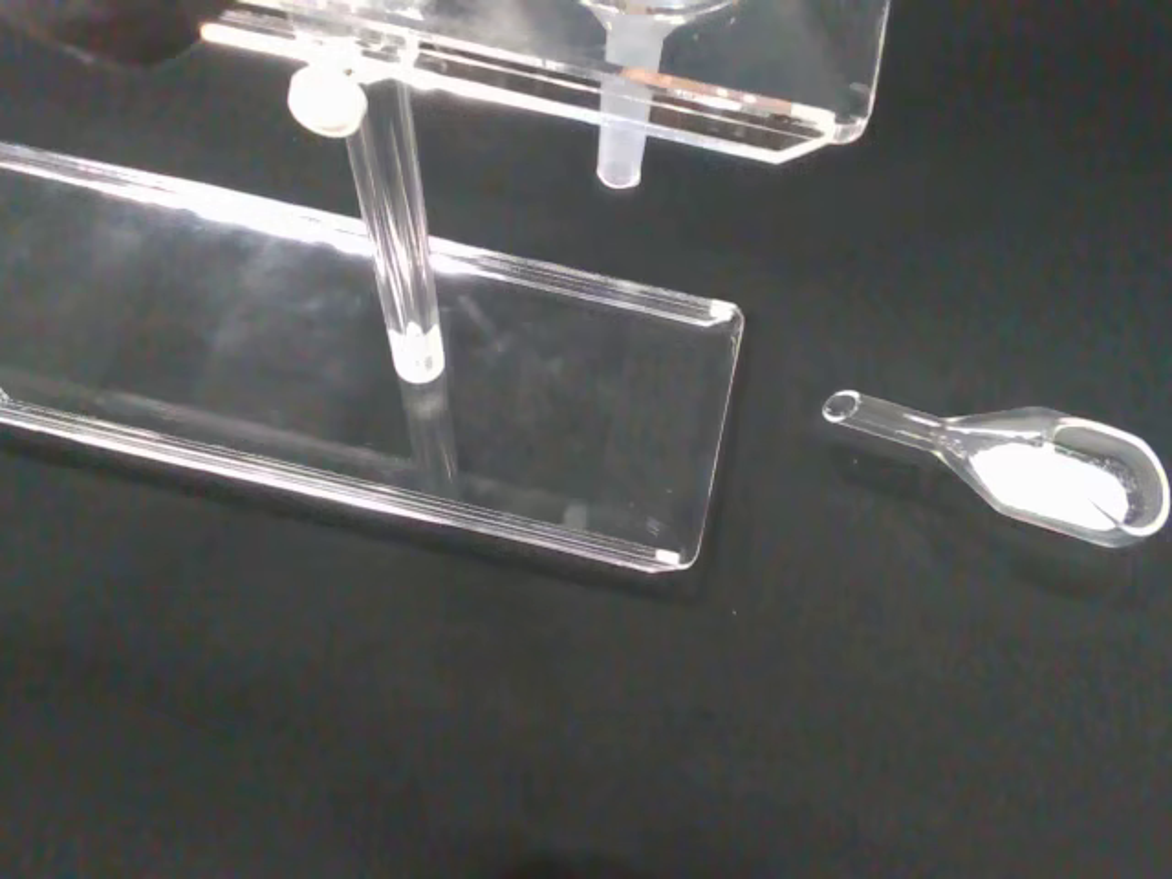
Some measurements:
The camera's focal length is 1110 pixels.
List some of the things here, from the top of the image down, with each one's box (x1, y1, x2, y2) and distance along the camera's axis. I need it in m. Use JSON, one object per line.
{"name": "clear acrylic rack", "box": [0, 0, 890, 573], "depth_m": 0.359}
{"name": "clear glass scoop", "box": [824, 390, 1170, 548], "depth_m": 0.352}
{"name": "white powder", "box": [971, 443, 1130, 531], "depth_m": 0.351}

